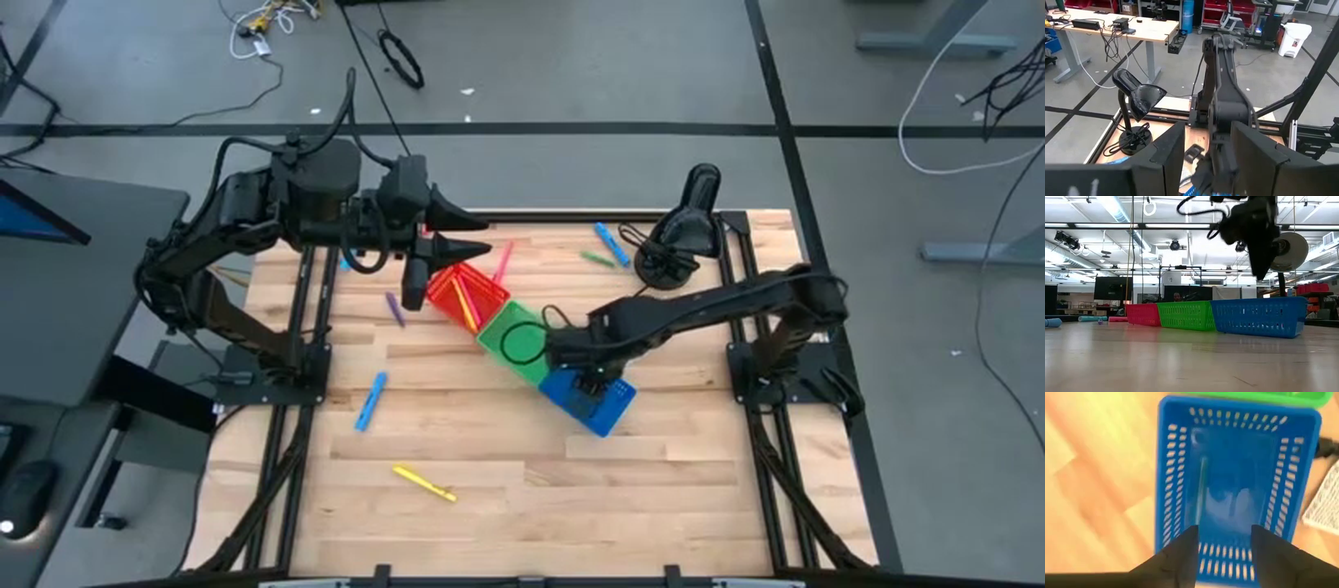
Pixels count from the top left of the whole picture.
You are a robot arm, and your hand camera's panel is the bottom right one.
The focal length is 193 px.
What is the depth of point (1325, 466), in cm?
19.0
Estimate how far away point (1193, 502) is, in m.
0.213
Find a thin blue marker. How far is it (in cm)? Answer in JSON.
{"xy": [1200, 490], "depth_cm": 20.9}
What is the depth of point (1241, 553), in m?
0.213
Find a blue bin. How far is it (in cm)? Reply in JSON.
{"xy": [1236, 488], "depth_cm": 20.5}
